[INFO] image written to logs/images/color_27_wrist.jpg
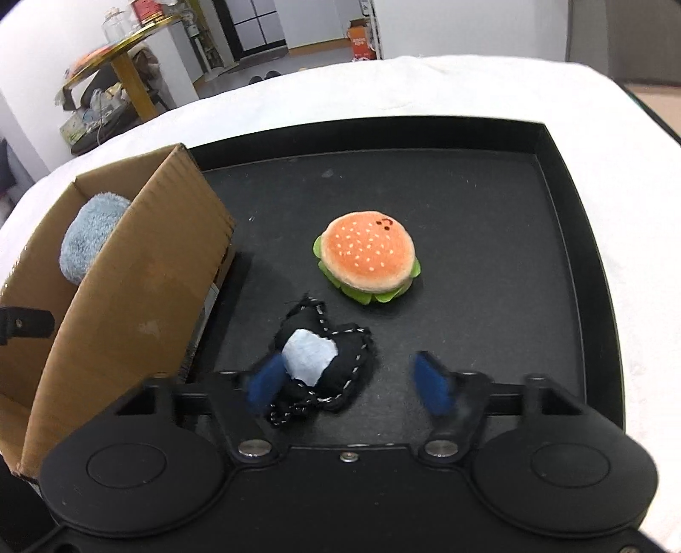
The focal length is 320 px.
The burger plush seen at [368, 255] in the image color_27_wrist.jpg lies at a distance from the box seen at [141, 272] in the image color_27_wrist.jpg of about 11.9 centimeters.
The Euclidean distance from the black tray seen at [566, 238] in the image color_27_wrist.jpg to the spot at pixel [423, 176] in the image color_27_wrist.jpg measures 11.9 centimeters.
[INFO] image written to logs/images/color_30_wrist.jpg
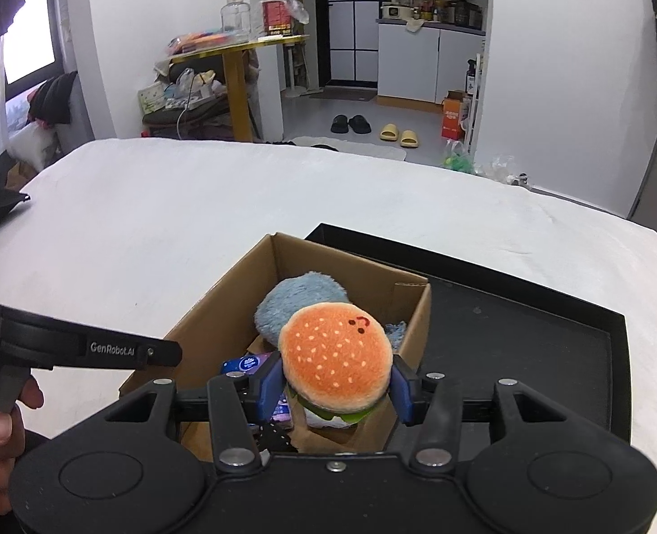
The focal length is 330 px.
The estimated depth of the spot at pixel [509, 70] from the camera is 107.7 centimeters.
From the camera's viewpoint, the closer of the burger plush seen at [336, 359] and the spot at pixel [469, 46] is the burger plush seen at [336, 359].
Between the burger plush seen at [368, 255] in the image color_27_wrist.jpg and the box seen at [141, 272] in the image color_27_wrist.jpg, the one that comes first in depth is the box.
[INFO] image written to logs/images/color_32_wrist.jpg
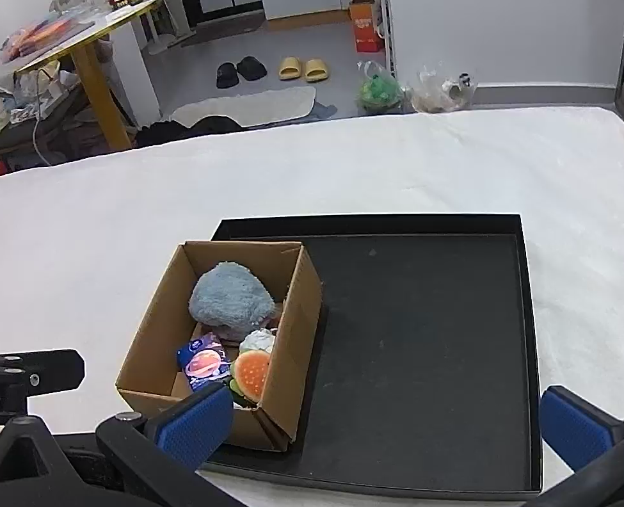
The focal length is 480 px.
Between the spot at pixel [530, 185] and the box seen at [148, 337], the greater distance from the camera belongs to the spot at pixel [530, 185].
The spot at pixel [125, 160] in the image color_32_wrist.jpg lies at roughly 93.7 centimeters from the camera.
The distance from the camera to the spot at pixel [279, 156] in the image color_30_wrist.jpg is 68.0 centimeters.
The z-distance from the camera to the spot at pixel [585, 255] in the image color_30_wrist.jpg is 42.0 centimeters.
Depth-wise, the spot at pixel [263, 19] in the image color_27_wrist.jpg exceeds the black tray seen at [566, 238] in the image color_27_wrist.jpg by 196.4 centimeters.
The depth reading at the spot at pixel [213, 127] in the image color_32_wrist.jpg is 146.3 centimeters.
